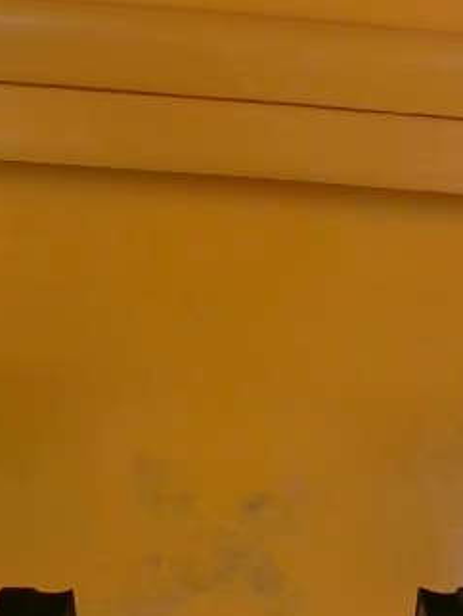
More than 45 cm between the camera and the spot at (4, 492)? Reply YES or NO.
NO.
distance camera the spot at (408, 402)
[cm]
23.9 cm.
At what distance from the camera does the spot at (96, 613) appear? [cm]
26.4 cm.
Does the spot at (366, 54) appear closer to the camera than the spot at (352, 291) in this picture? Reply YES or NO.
YES.
